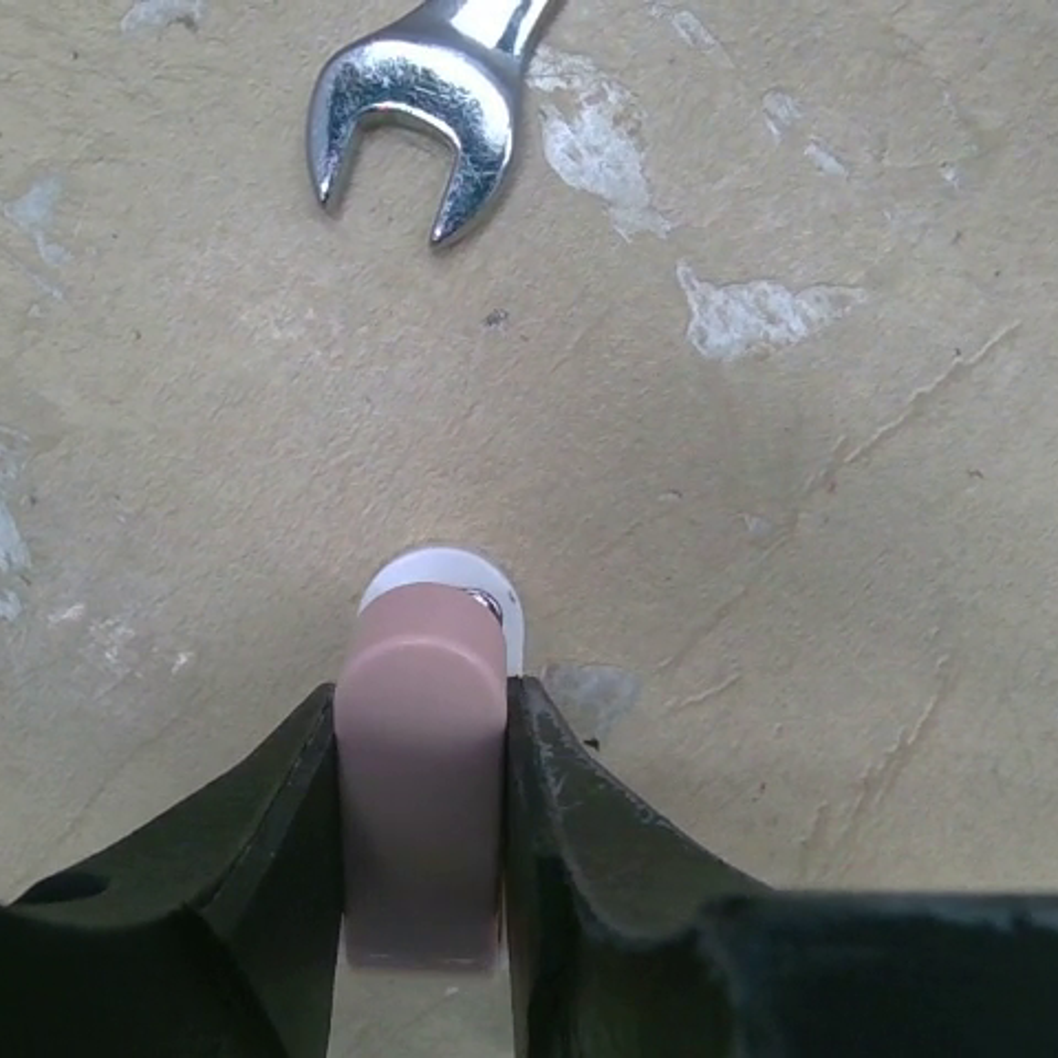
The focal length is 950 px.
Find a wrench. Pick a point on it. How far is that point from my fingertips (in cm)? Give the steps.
Where the fingertips would meet: pixel (431, 698), depth ≈ 14.8 cm
Wrench: pixel (430, 76), depth ≈ 14.8 cm
Forward = object depth - fingertip depth = 14.8 - 14.8 = 0.0 cm
Right of the fingertips ≈ 0.0 cm
Down from the fingertips ≈ -9.7 cm
Total distance = sqrt(forward^2 + right^2 + down^2) = sqrt(0.0^2 + 0.0^2 + (-9.7)^2) = 9.7 cm
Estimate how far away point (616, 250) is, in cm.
15.4
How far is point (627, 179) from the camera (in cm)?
15.3
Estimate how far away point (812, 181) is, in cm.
15.3
